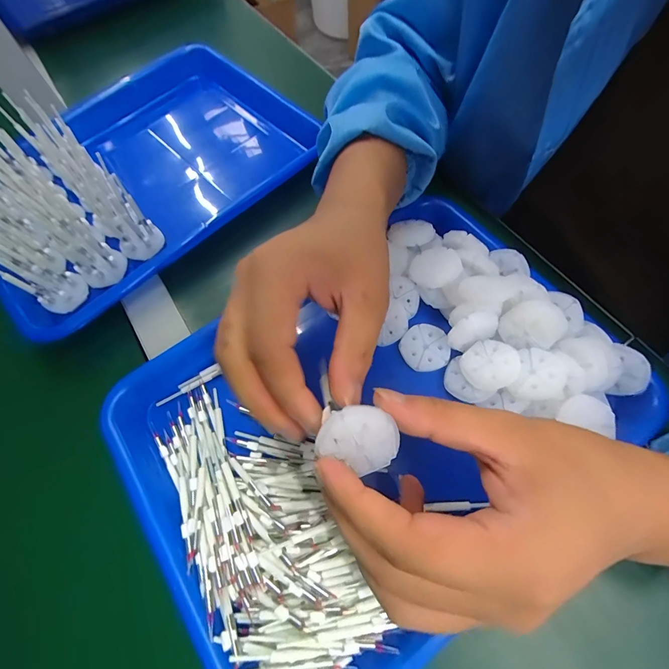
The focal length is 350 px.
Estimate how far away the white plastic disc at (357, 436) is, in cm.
16.1
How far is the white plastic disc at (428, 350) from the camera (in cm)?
27.6
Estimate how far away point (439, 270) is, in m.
0.28
